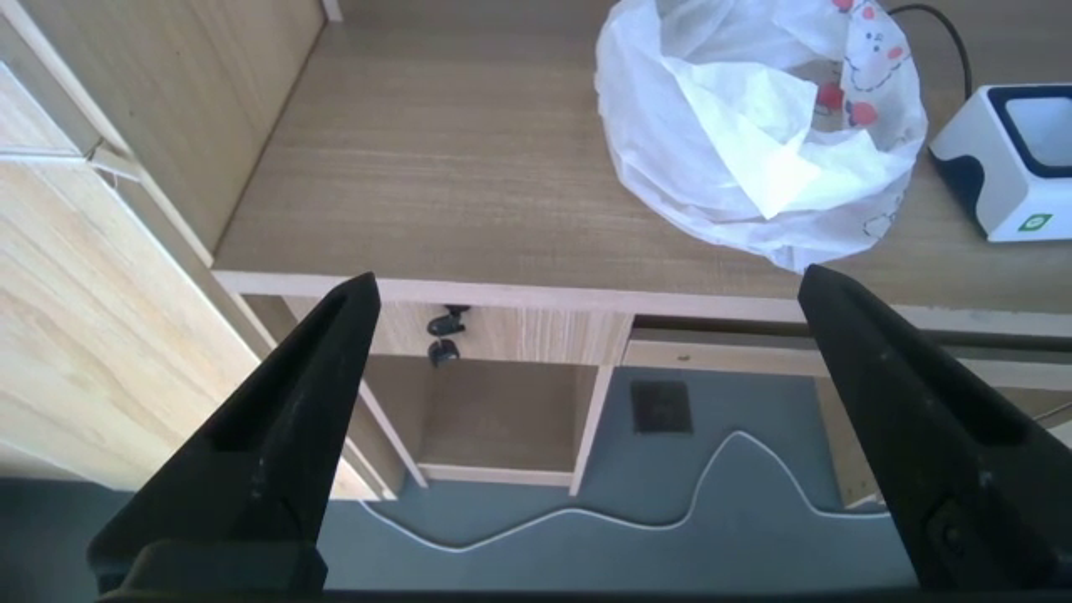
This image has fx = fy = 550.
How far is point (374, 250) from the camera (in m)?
0.399
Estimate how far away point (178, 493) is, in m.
0.073
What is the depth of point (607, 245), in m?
0.410
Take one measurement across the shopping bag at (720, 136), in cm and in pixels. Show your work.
Real span ≈ 24.1 cm
Edges: (607, 136), (925, 136)
Apparent span = 925 − 607 = 318 px
